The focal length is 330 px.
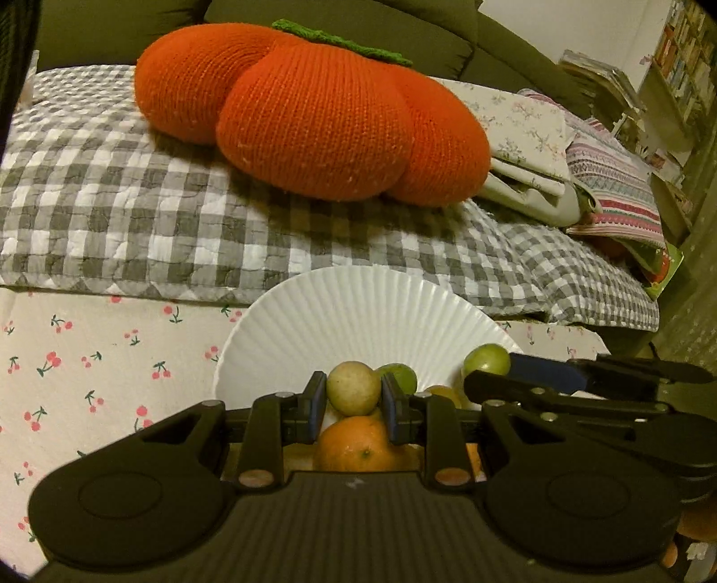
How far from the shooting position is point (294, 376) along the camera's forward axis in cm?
16.4

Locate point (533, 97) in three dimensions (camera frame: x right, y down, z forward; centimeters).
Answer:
(38.0, -43.4, 53.6)

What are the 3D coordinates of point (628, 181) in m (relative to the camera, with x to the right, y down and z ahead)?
(0.531, -0.233, 0.451)

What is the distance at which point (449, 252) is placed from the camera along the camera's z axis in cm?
28.1

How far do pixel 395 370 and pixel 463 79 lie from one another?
73.7 centimetres

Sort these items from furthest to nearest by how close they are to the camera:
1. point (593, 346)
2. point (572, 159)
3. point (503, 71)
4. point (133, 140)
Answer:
point (503, 71) → point (572, 159) → point (593, 346) → point (133, 140)

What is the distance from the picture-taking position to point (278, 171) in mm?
182

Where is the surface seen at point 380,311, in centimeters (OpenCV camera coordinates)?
(1.7, 0.6, 21.6)

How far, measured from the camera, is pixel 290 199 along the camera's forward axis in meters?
0.228

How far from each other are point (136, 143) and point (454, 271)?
0.276 meters

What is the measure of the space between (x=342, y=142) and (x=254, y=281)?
0.100 meters

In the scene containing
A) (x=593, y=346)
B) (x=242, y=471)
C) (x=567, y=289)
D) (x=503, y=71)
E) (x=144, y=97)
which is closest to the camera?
(x=242, y=471)

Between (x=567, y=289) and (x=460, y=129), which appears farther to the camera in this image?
(x=567, y=289)

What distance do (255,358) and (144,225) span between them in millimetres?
113

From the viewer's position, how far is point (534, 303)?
0.290 m

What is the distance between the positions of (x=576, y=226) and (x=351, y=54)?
45.8 centimetres

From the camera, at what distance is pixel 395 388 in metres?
0.130

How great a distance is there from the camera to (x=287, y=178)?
18.9cm

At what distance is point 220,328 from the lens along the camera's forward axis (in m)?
0.189

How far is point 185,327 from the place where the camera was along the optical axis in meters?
0.179

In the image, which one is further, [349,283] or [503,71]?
[503,71]

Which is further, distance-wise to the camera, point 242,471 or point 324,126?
point 324,126

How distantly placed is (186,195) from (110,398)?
5.19 inches
